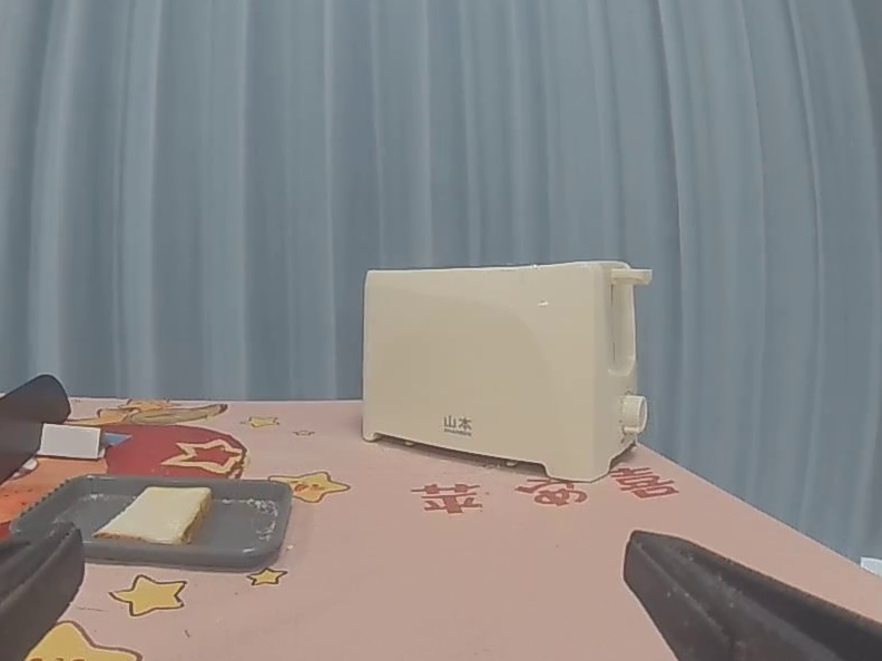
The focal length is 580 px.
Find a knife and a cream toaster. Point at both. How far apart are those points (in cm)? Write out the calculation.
Knife: at (6, 428), depth ≈ 38.8 cm
Cream toaster: at (510, 363), depth ≈ 42.8 cm
Offset in the image plane ≈ 38.5 cm
Depth offset = 42.8 - 38.8 = 4.0 cm
Distance = sqrt(offset in the image plane^2 + depth offset^2) = sqrt(38.5^2 + 4.0^2) = 38.7 cm
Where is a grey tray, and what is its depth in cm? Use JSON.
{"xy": [251, 512], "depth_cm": 35.4}
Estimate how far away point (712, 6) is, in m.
1.251
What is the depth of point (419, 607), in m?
0.243
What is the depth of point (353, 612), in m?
0.241
